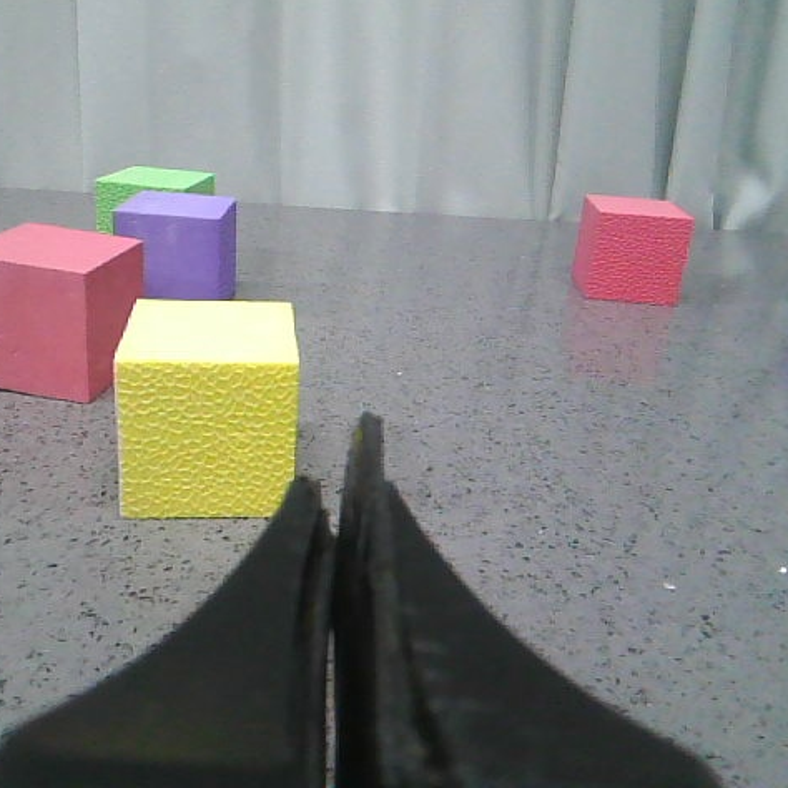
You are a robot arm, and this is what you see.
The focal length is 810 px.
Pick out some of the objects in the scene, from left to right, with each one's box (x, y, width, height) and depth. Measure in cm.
- green cube: [95, 166, 119, 67], 52.0 cm
- purple cube: [113, 191, 123, 108], 44.9 cm
- yellow cube: [115, 299, 184, 220], 26.7 cm
- red cube: [572, 195, 123, 111], 53.9 cm

